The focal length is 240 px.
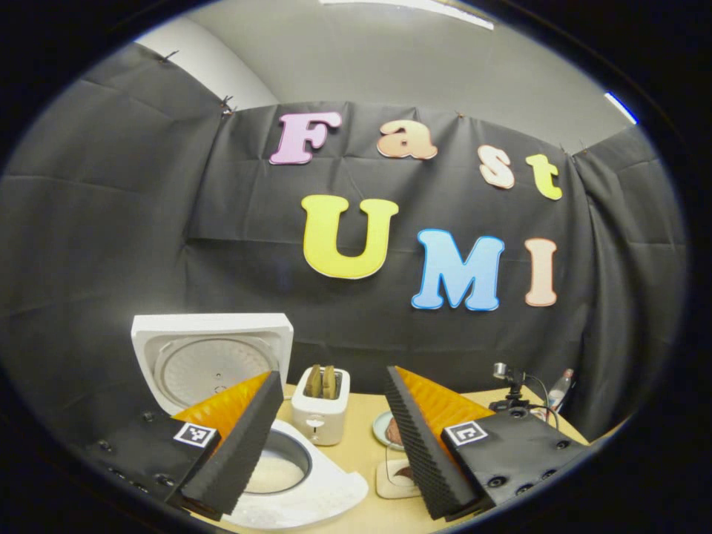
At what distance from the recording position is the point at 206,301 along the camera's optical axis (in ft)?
2.71

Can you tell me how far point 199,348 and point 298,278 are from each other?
603mm

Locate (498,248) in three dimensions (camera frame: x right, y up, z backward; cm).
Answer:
(58.6, 8.9, -84.6)

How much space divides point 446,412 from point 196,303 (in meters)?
1.02

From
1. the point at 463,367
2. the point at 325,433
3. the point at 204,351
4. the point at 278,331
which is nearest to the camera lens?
the point at 204,351

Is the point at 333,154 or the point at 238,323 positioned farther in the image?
the point at 333,154

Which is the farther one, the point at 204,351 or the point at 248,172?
the point at 248,172

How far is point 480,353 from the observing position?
82.5cm

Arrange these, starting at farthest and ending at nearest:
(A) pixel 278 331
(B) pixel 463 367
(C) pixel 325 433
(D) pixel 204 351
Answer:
(B) pixel 463 367 → (C) pixel 325 433 → (A) pixel 278 331 → (D) pixel 204 351

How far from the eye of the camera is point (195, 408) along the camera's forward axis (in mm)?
76

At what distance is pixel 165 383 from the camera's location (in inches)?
9.00

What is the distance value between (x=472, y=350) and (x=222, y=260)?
3.585 feet

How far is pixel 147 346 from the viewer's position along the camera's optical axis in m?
0.20

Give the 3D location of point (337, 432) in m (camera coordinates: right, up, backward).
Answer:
(-0.034, -0.470, -0.454)

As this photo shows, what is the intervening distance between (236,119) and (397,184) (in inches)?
37.73

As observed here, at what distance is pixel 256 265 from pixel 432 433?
2.925 feet

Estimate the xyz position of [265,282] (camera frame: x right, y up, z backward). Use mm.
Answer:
(-345, -66, -852)

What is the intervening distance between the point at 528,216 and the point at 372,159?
74.9cm

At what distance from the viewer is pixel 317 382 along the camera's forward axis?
56.1cm

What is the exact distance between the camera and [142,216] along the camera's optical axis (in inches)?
22.60

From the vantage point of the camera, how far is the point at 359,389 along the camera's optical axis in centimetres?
84.0

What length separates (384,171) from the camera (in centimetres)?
88.4

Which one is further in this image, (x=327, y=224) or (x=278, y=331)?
(x=327, y=224)
